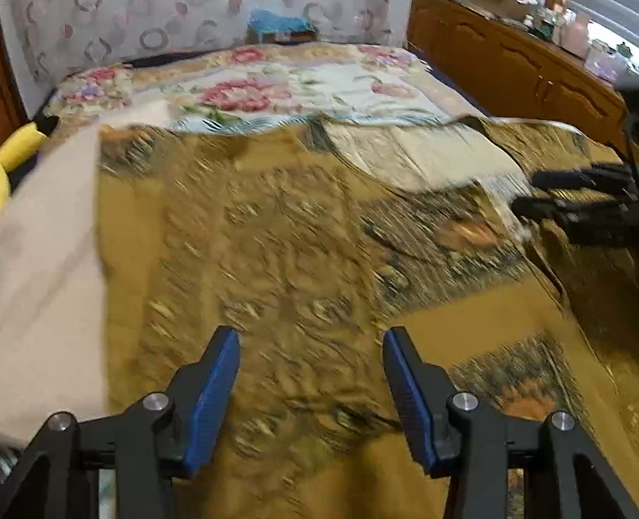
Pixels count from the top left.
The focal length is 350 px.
closer to camera (pixel (149, 516) vs pixel (52, 147)) - pixel (149, 516)
pixel (148, 264) depth - 15 cm
line length pixel (508, 107) to pixel (396, 106) - 86 cm
pixel (28, 325) range from camera - 13 cm
depth of pixel (396, 106) - 91 cm
pixel (67, 23) camera distance - 110 cm
